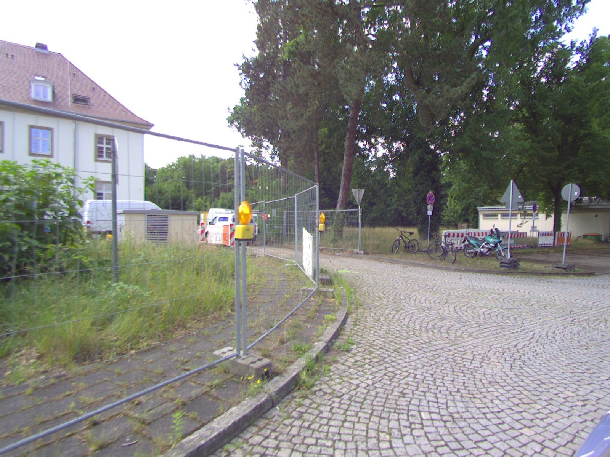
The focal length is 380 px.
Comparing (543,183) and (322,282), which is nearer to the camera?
(322,282)

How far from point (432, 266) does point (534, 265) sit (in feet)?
12.4

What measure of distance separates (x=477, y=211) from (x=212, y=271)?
2078 inches

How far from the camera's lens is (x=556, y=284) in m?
9.89

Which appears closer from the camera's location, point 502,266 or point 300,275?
point 300,275

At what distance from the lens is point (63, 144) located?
1189 inches

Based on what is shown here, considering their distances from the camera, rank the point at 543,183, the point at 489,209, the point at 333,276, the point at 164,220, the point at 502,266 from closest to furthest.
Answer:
the point at 333,276
the point at 502,266
the point at 164,220
the point at 543,183
the point at 489,209

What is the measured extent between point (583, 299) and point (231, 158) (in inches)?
1897

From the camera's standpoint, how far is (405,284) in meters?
8.73

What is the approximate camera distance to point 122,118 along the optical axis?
252cm

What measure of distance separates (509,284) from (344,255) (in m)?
7.42

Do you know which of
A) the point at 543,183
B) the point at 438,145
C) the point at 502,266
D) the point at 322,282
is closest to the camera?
the point at 322,282

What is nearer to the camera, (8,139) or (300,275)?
(300,275)

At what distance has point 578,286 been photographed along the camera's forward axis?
31.5 feet

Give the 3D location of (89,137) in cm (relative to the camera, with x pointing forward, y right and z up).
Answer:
(3114, -1746, 709)

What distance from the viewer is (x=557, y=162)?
2545 cm

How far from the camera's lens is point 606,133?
70.1 ft

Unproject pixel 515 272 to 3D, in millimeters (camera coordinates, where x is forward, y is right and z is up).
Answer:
(12452, 7029, -1398)

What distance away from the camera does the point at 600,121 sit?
21.5 metres

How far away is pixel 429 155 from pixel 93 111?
64.5 feet

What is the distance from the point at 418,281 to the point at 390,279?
2.20 feet

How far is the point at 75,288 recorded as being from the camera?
511cm

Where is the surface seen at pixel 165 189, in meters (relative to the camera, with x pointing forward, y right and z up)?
(76.37, -27.76, 7.40)
